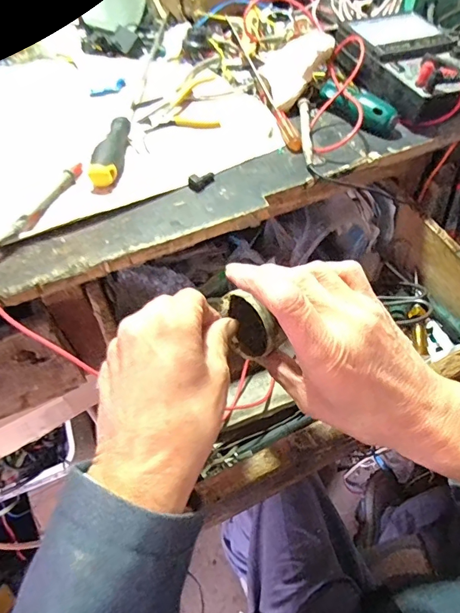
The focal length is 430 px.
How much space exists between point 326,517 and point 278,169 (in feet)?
1.434

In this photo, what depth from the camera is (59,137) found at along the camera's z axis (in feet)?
1.574

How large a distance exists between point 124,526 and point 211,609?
2.893 feet

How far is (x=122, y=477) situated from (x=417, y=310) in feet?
1.328

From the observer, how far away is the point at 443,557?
0.524m

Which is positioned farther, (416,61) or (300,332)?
(416,61)

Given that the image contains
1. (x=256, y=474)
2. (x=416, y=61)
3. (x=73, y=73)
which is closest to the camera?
(x=256, y=474)

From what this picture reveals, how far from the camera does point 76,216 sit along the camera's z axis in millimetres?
397

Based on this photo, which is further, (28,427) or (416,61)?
(28,427)

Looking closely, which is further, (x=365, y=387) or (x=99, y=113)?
(x=99, y=113)

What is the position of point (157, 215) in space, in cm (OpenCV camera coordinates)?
(-6.7, -8.5, 39.8)

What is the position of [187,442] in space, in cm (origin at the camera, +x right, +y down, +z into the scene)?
(-2.3, 7.3, 22.9)

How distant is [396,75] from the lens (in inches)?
18.10

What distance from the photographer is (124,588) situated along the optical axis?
0.687 feet

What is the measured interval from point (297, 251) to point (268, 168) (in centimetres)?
14.5

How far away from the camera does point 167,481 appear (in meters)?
0.223

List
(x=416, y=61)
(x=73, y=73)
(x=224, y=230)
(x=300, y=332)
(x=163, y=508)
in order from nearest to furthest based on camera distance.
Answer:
(x=163, y=508) → (x=300, y=332) → (x=224, y=230) → (x=416, y=61) → (x=73, y=73)

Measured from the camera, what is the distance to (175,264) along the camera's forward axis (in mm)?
526

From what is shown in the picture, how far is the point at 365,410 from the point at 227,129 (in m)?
0.352

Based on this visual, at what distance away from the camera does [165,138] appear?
0.471m

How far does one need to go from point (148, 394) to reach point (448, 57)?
495mm

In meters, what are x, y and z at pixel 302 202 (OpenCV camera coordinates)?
(0.084, -0.120, 0.496)

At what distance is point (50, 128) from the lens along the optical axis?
48.8 cm
